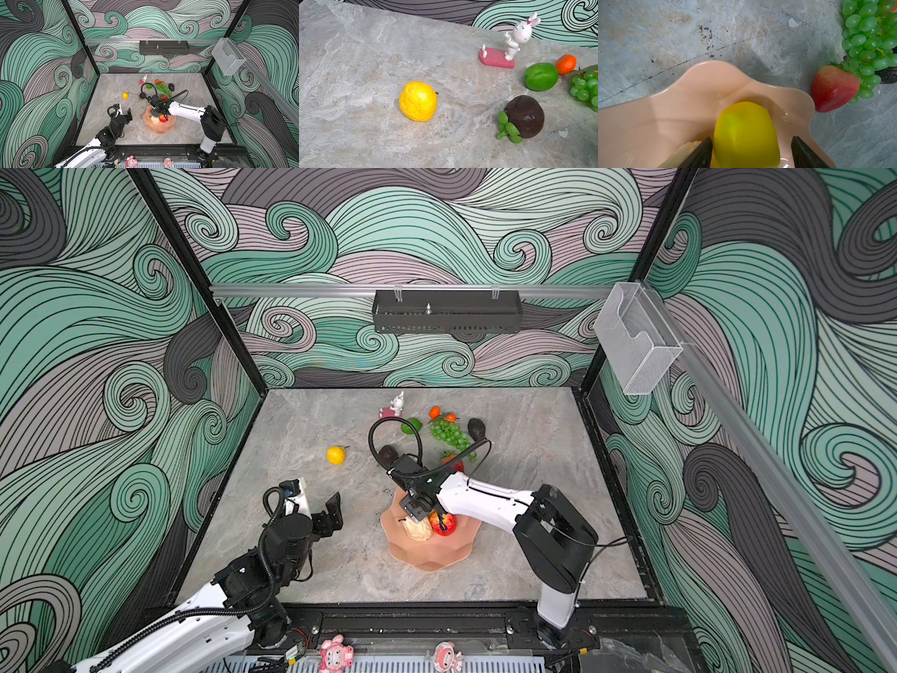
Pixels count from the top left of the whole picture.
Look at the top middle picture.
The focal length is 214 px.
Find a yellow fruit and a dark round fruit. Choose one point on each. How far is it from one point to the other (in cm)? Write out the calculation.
Yellow fruit: pixel (417, 100), depth ≈ 29.6 cm
Dark round fruit: pixel (523, 116), depth ≈ 30.0 cm
Gap in the image plane ≈ 14.9 cm
Depth gap = 30.0 − 29.6 = 0.4 cm
Total distance = √(gap in the image plane² + depth gap²) = √(14.9² + 0.4²) = 14.9 cm
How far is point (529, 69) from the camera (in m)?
0.407
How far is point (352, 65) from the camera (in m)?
0.386
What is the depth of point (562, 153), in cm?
33.4
